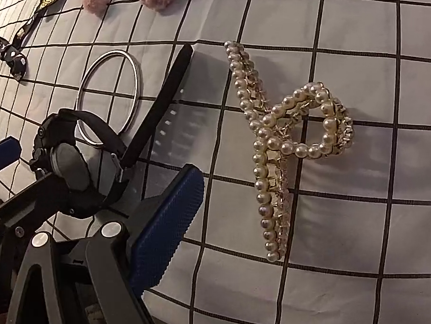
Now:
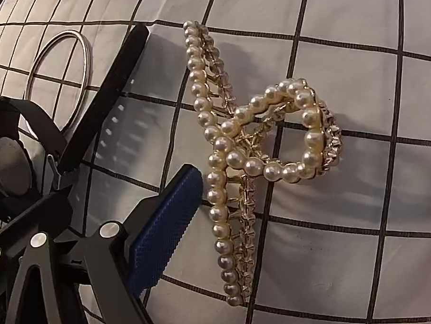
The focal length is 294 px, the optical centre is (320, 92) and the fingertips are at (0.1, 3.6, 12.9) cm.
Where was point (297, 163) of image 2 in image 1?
[319, 143]
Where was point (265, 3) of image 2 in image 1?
[287, 22]
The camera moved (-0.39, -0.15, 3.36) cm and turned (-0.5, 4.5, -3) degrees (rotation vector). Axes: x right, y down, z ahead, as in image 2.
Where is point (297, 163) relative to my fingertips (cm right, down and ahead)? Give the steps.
Same point in image 1: (319, 143)
Lens distortion: small
Without the rotation = (319, 143) rotated by (0.5, -4.5, 3) degrees = (293, 140)
Shift in y = 140 - 163 = -23 px
Pixels from centre = 140 - 92 = 48 px
Depth = (focal length * move down - pixels from centre * move ahead) / shift = (294 * (-0.15) - 48 * 3.36) / (-23) = (-44.1 - 161.28) / (-23) = -205.38 / (-23) = 8.9 cm
Right of the camera = (x - centre x) * depth / focal length = (297 - 320) * 8.9 / 294 = -0.7 cm
Down from the camera = (y - centre y) * depth / focal length = (163 - 92) * 8.9 / 294 = 2.1 cm
Offset = (right, down, depth) - fingertips = (-0.7, 2.1, 8.9) - (0.1, 3.6, 12.9) = (-0.8, -1.5, -4.0) cm
If I closed now, would that point be between the fingertips? no
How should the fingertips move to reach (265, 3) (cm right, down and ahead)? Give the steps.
Same point in image 1: (287, 22)
Lens distortion: too large to triangulate
Depth ~ 13.5 cm
Right of the camera = (x - centre x) * depth / focal length = (265 - 320) * 13.5 / 294 = -2.5 cm
Down from the camera = (y - centre y) * depth / focal length = (3 - 92) * 13.5 / 294 = -4.1 cm
Offset = (right, down, depth) - fingertips = (-2.5, -4.1, 13.5) - (0.1, 3.6, 12.9) = (-2.6, -7.7, 0.6) cm
If I closed now, would that point be between the fingertips? no
